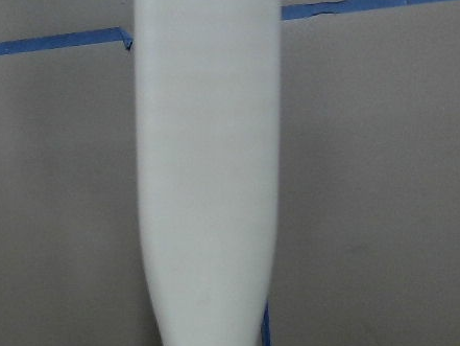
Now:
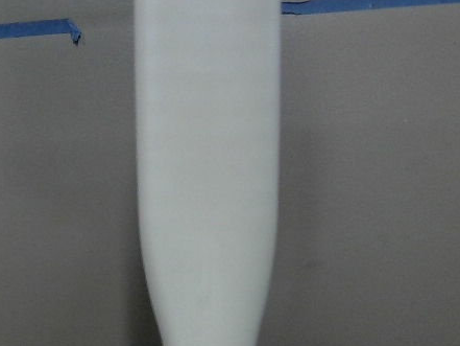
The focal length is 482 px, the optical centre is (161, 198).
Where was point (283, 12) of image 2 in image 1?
[321, 11]
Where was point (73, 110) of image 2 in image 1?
[127, 111]
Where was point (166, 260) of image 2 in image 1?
moved
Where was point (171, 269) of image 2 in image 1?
moved
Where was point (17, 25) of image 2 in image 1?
[73, 35]
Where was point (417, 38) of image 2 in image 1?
[452, 30]
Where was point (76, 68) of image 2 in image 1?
[129, 72]
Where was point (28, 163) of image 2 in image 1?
[87, 161]
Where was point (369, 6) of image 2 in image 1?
[404, 3]
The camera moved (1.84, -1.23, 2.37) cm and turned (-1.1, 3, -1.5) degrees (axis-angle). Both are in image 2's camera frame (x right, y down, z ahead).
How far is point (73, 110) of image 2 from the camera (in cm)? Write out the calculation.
In image 1: (127, 111)
Lens distortion: small
With the camera's turn undone = (127, 111) rotated by (1.1, -3, 1.5) degrees = (104, 100)
Shift in x = 104 - 73 = 31 px
Pixels from centre = 104 - 161 = -57 px
Depth = (focal length * move right - pixels from centre * move ahead) / shift = (482 * 1.84 - (-57) * 2.37) / 31 = (886.88 - (-135.09)) / 31 = 1021.97 / 31 = 33.0 cm
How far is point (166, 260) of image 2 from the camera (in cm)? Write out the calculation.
In image 1: it moved, so can't triangulate
Depth by eye ~ 12.8 cm
